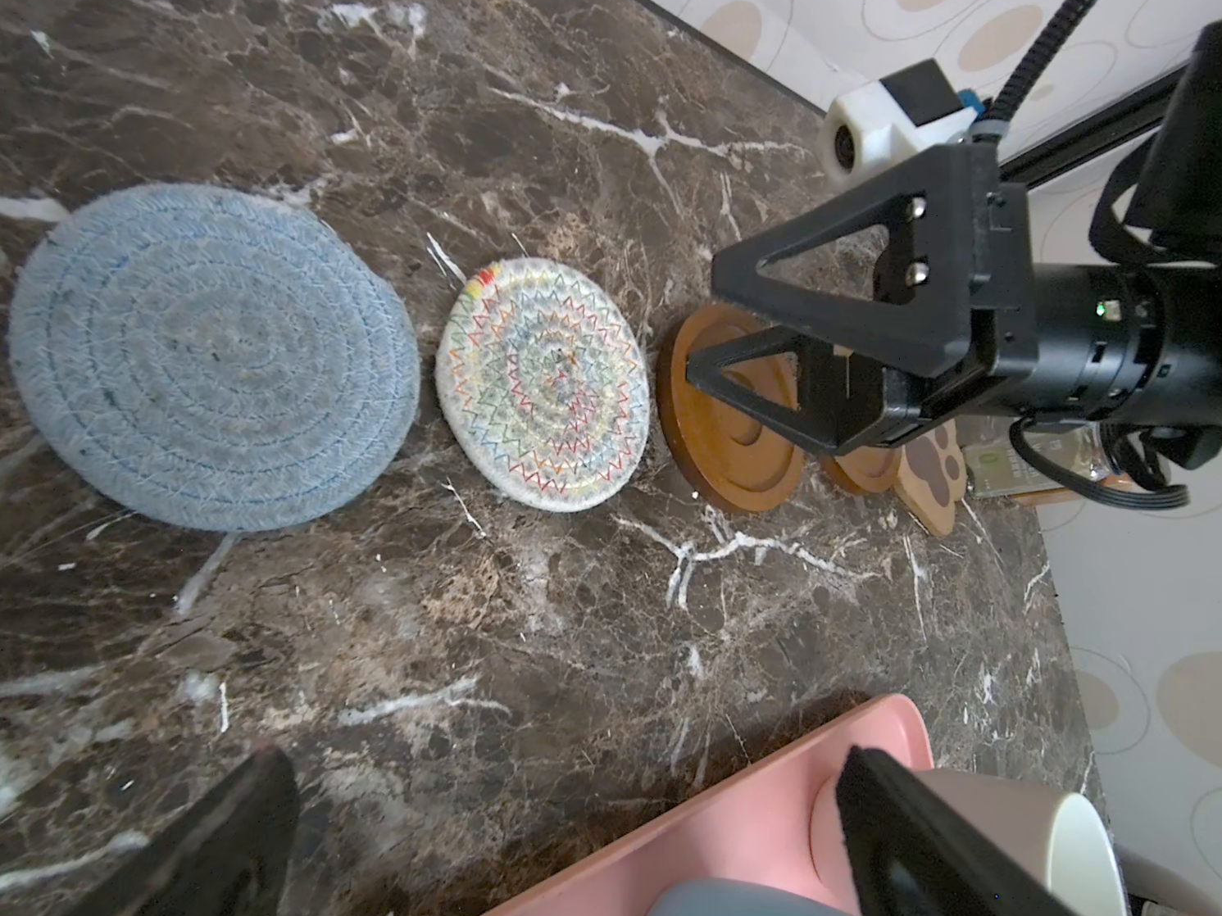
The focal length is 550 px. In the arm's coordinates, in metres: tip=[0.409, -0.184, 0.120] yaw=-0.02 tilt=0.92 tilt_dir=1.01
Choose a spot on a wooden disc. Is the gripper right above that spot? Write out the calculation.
Wooden disc: pixel (737, 452)
Going straight down, the gripper lands at: (379, 718)
Gap right in the picture ≈ 0.174 m
Gap up in the picture ≈ 0.111 m
Picture right, in the arm's axes = (cos(yaw), sin(yaw)) = (cos(-0.02), sin(-0.02)) = (1.000, -0.020)
Picture up, in the arm's axes = (-sin(yaw), cos(yaw)) = (0.020, 1.000)
Move = gap right × picture right + gap up × picture up = 0.174 × (1.000, -0.020) + 0.111 × (0.020, 1.000) = (0.176, 0.108) m
Target = tip + move = (0.409, -0.184) + (0.176, 0.108) = (0.585, -0.076) m
Distance to move = √(0.176² + 0.108²) = 0.206 m
Lined up (within 0.02 m)? 0.206 ≥ 0.02, so no
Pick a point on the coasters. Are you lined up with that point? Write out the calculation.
Coasters: pixel (542, 384)
Going straight down, the gripper lands at: (379, 718)
Gap right in the picture ≈ 0.055 m
Gap up in the picture ≈ 0.119 m
Picture right, in the arm's axes = (cos(yaw), sin(yaw)) = (cos(-0.02), sin(-0.02)) = (1.000, -0.020)
Picture up, in the arm's axes = (-sin(yaw), cos(yaw)) = (0.020, 1.000)
Move = gap right × picture right + gap up × picture up = 0.055 × (1.000, -0.020) + 0.119 × (0.020, 1.000) = (0.057, 0.118) m
Target = tip + move = (0.409, -0.184) + (0.057, 0.118) = (0.466, -0.066) m
Distance to move = √(0.057² + 0.118²) = 0.131 m
Lined up (within 0.02 m)? 0.131 ≥ 0.02, so no
